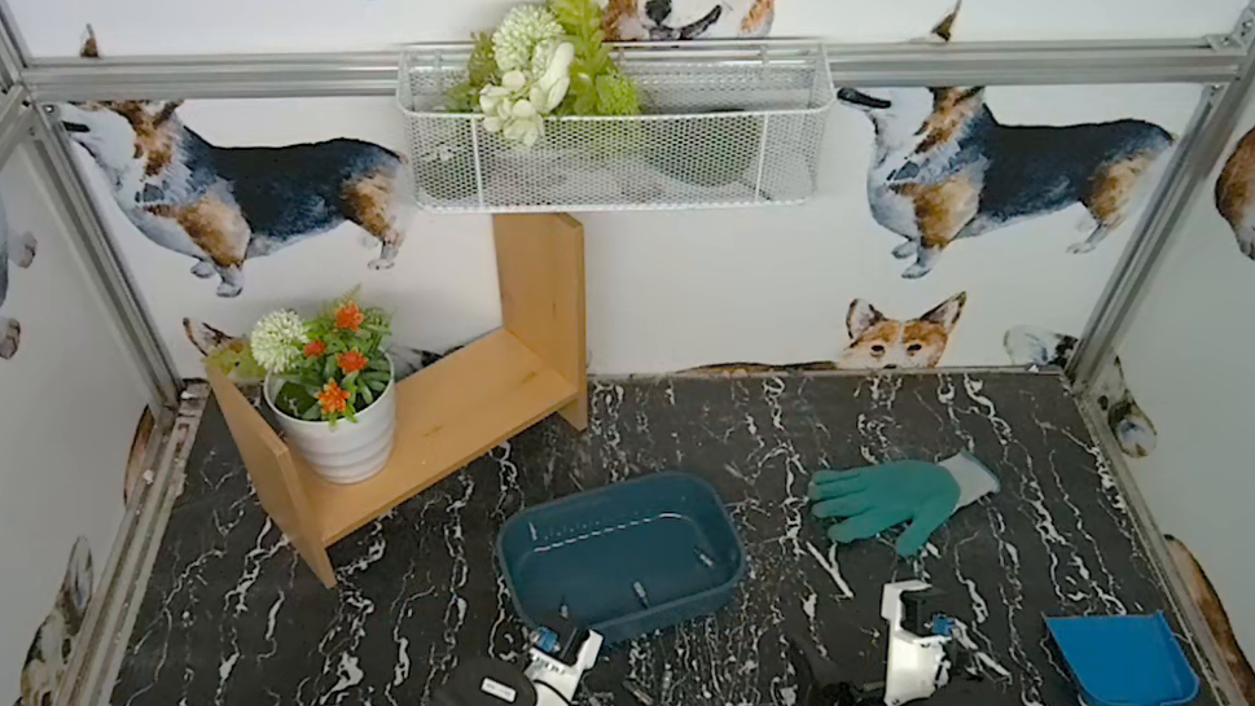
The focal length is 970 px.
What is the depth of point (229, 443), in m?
1.037
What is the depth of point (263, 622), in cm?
102.5
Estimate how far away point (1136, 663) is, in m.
0.970
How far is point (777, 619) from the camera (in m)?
1.017
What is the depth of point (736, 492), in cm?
113.2
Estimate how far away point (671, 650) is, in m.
0.997
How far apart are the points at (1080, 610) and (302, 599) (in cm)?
82.9
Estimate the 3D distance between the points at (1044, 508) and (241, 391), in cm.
88.8
